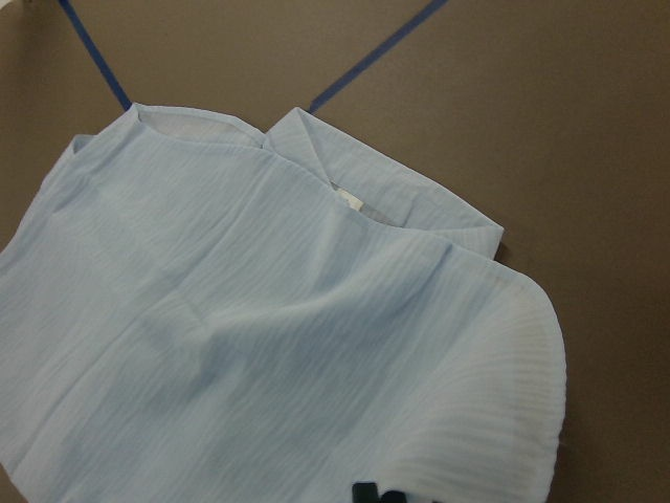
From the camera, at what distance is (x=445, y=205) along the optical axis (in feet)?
1.16

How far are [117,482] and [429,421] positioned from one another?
0.910 feet

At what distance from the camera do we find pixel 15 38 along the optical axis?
1.870 ft

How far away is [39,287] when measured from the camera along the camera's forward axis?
444 millimetres

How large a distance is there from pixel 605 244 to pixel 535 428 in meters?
0.16

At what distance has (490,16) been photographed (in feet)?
1.27

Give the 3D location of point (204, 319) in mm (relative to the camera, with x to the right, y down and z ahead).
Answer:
(-104, 54, 382)

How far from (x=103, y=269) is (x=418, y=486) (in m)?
0.34

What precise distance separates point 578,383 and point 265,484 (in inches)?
8.53

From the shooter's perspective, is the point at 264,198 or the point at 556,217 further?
the point at 264,198

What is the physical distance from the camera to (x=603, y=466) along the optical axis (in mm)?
281

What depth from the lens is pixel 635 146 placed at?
1.068 ft

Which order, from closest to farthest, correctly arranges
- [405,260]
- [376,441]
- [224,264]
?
[376,441]
[405,260]
[224,264]

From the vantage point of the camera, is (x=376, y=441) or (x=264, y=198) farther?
(x=264, y=198)

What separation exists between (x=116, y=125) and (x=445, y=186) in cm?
32.6

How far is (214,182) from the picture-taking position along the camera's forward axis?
1.365ft

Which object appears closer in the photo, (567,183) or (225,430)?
(567,183)

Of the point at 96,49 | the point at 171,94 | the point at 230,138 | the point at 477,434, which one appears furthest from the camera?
the point at 96,49

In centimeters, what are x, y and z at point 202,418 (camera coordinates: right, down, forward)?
(-10.0, 12.6, 36.1)

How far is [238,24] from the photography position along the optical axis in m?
0.47

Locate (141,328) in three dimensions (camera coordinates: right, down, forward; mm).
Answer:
(-159, 64, 396)

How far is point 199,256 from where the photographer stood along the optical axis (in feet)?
1.31

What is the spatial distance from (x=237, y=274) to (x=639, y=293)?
28.1cm
